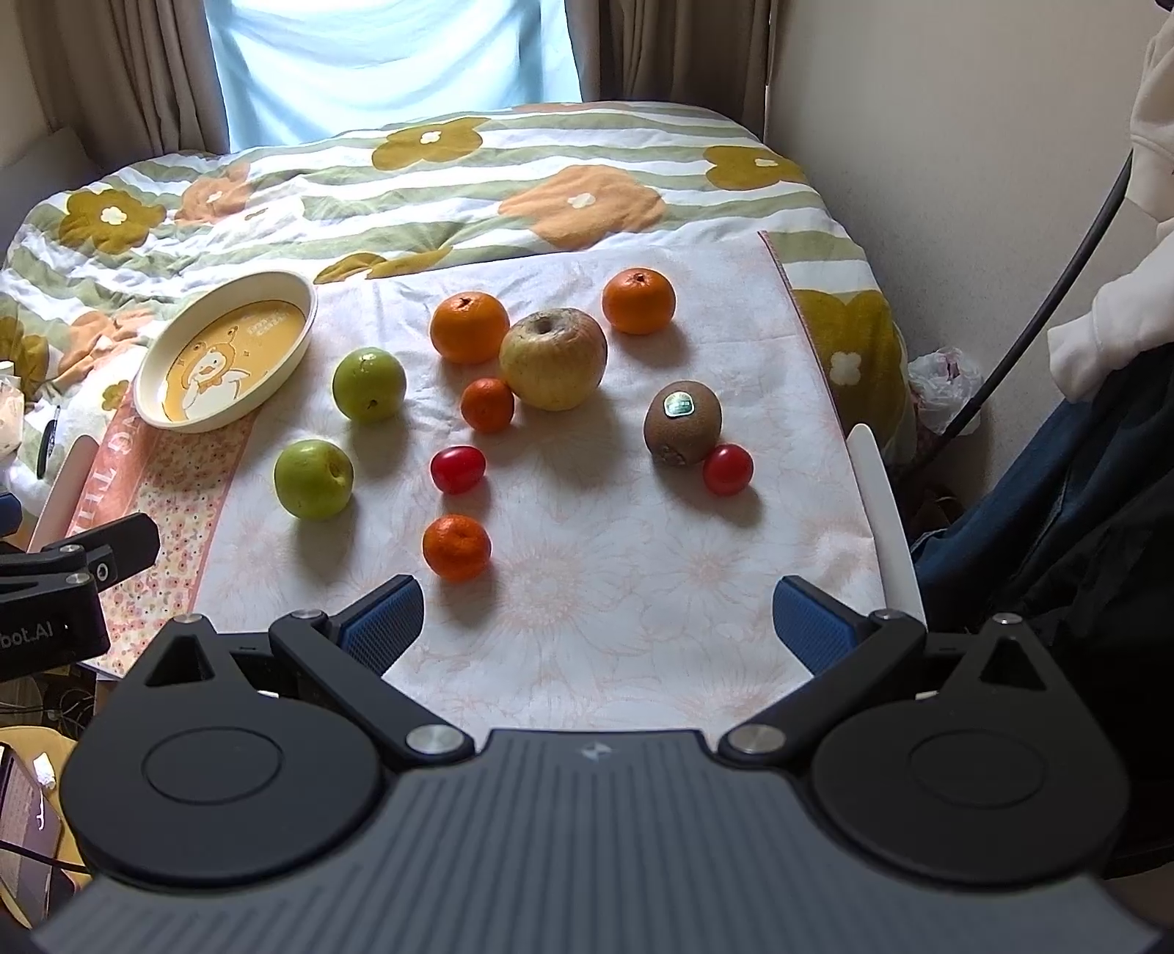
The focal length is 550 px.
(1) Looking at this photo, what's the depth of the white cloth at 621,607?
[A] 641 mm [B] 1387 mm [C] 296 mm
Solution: [C]
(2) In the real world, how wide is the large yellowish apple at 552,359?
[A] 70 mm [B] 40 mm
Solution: [A]
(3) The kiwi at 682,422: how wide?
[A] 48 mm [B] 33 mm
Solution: [A]
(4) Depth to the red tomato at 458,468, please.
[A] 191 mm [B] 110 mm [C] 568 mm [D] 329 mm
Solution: [D]
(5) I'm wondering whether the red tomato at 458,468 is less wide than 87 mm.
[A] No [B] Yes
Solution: [B]
